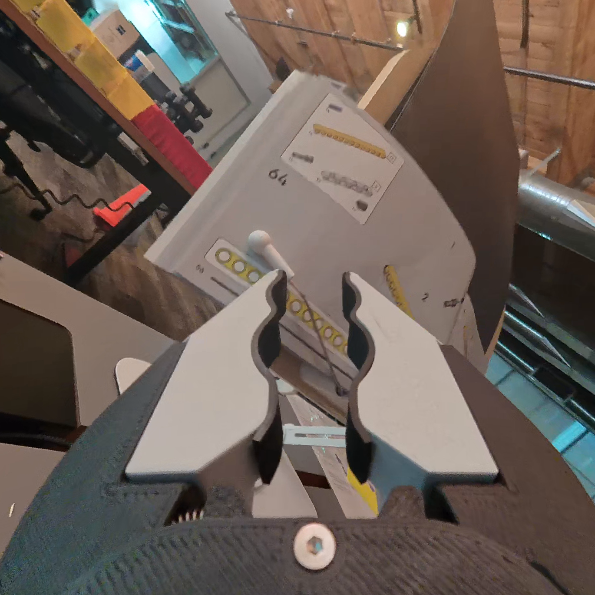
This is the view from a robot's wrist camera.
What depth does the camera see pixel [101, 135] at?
1377 mm

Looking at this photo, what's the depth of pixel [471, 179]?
281 mm

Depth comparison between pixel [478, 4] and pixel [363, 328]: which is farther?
pixel [478, 4]

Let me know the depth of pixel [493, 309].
363 mm

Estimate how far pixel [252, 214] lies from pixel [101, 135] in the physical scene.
1507 mm

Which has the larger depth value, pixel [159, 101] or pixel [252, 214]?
pixel [159, 101]

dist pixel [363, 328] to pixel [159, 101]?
2068 mm

